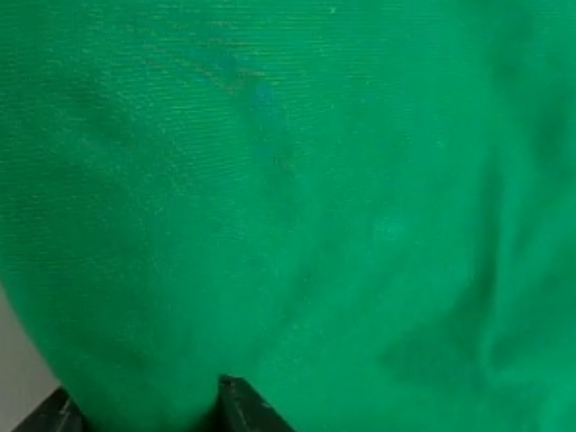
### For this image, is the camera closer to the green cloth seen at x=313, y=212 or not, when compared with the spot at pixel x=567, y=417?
Yes

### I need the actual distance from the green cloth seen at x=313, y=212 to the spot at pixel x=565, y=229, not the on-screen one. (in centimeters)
10.3 cm

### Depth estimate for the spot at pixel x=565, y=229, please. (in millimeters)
231 mm

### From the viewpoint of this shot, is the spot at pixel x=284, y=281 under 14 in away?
Yes

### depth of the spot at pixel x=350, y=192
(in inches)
6.5 in

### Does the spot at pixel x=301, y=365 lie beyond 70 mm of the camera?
Yes

